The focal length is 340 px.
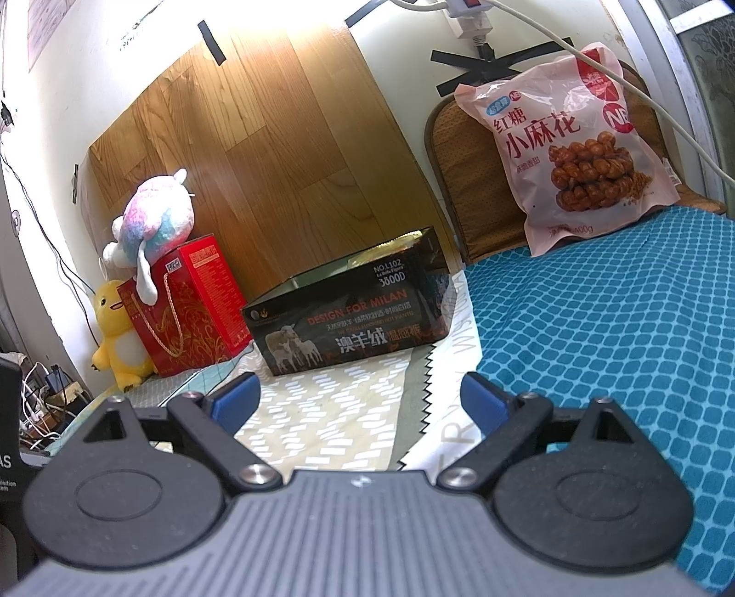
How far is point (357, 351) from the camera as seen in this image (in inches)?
12.00

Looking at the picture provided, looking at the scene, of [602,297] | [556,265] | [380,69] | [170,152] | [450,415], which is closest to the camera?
[450,415]

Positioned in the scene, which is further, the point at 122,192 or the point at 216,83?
the point at 122,192

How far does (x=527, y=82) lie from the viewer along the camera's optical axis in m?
0.303

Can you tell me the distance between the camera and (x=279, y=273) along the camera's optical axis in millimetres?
540

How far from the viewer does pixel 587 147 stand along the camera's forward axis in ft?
0.897

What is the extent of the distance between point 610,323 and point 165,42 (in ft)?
2.493

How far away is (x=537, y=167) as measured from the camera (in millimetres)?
316

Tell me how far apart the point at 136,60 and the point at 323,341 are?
26.31 inches

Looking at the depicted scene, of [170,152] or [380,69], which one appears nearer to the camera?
[380,69]

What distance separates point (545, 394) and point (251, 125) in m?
0.499

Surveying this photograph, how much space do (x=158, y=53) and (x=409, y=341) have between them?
0.665 meters

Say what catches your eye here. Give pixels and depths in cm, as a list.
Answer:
- teal blanket (620, 331): 16.0 cm
- red gift bag (184, 312): 48.3 cm

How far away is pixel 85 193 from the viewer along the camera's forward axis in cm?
58.5

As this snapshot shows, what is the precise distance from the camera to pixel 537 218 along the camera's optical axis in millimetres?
343

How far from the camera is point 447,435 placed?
15.0 centimetres

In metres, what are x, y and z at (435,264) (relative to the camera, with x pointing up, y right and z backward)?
(0.028, 0.071, -0.307)

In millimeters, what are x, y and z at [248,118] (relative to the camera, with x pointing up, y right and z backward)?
(266, -165, -449)
